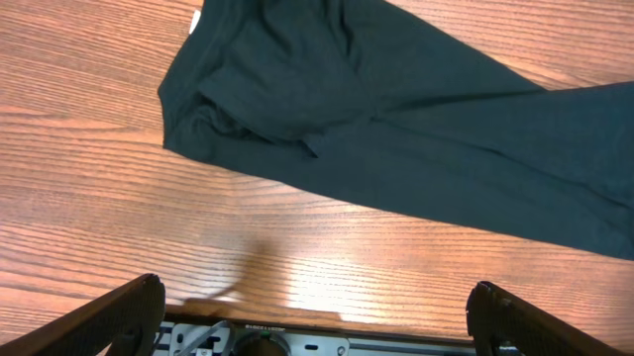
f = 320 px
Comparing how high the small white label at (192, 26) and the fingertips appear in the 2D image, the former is higher.
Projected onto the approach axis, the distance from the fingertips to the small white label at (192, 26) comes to 31.2 centimeters.
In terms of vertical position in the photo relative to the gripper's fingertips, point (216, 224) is further up.
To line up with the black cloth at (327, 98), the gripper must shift right.
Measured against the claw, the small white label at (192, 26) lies left.
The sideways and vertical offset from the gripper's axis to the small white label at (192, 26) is 13.6 centimeters left and 6.8 centimeters up.
